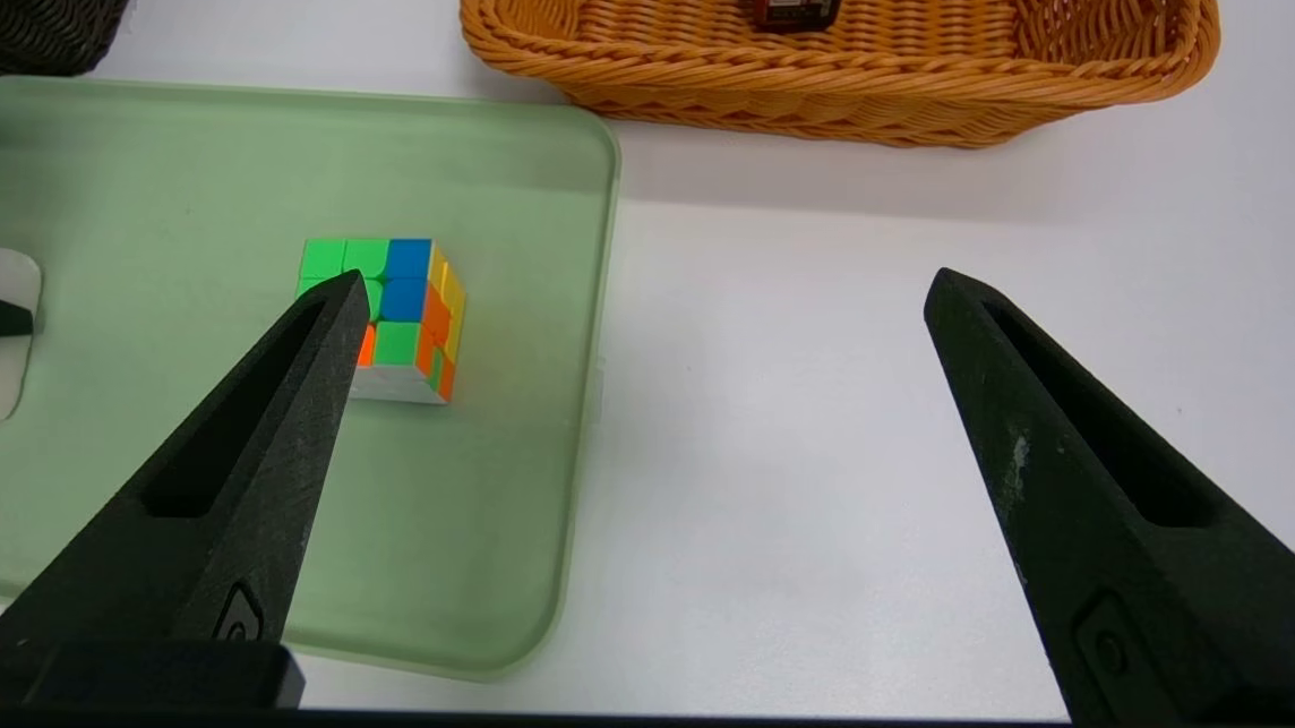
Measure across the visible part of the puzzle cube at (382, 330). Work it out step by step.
Actual size: about 7.0 cm
Edge pixels: (382, 239), (382, 399)
Apparent size = 399 - 239 = 160 px
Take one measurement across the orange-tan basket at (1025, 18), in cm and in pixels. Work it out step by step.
Actual size: about 29.2 cm
Edge pixels: (464, 30), (1218, 30)
Apparent size = 1218 - 464 = 754 px
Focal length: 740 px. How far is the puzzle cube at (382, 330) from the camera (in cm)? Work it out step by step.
Depth = focal length * actual size / apparent size = 740 * 7.0 / 160 = 32.4 cm
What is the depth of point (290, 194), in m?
0.386
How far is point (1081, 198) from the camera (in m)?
0.349
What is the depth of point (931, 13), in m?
0.379
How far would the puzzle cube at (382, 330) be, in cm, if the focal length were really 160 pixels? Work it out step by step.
Depth = focal length * actual size / apparent size = 160 * 7.0 / 160 = 7.0 cm
